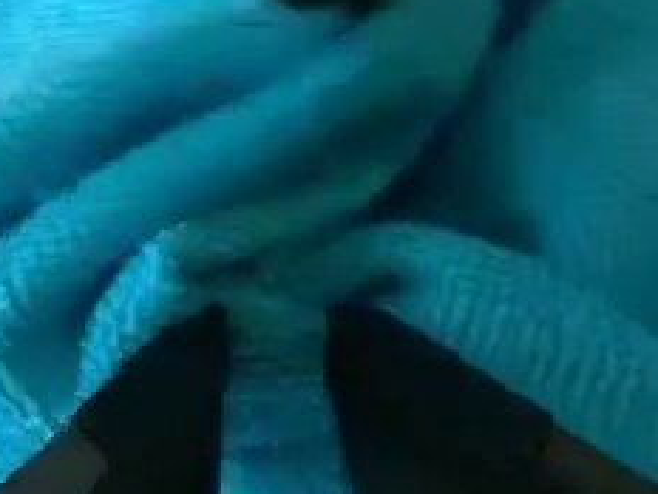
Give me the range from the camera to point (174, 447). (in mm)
It's about 70 millimetres away.
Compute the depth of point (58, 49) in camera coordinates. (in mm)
That's 108 millimetres.
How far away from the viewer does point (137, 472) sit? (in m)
I'd say 0.065 metres.
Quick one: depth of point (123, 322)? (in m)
Close to 0.101 metres.
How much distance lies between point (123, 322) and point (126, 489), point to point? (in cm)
Looks like 4.0 centimetres.
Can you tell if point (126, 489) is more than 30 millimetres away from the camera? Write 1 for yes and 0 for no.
1
